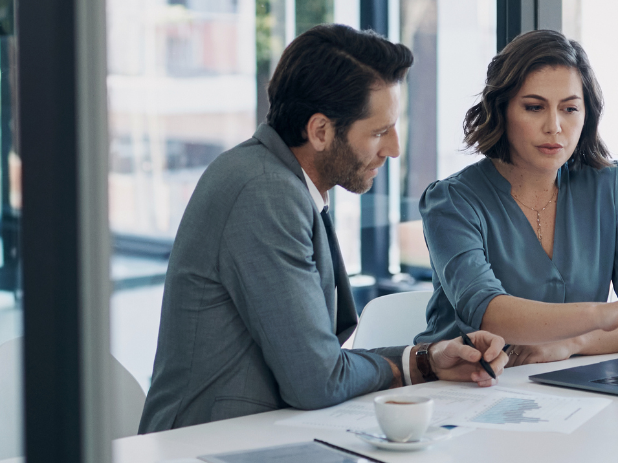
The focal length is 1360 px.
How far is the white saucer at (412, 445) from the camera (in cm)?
205.1
